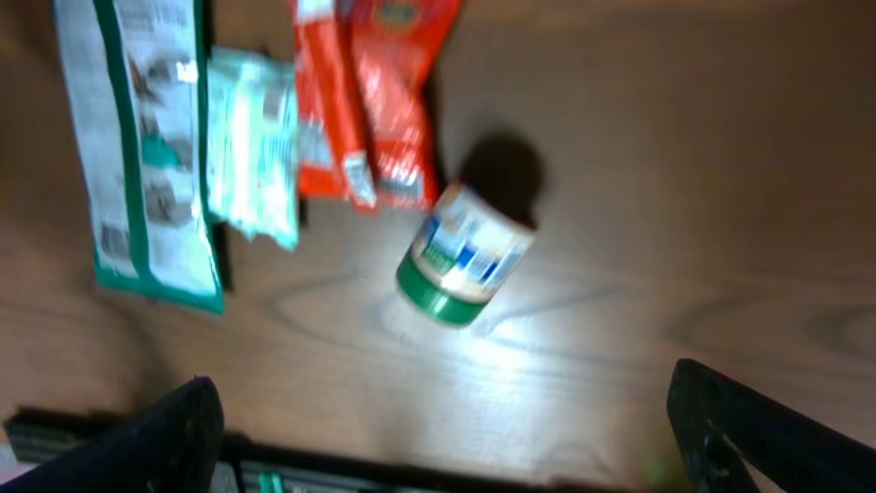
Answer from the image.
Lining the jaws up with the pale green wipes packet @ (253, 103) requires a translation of 128 millimetres to the left and 32 millimetres up.
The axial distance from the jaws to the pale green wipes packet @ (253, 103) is 250 millimetres.
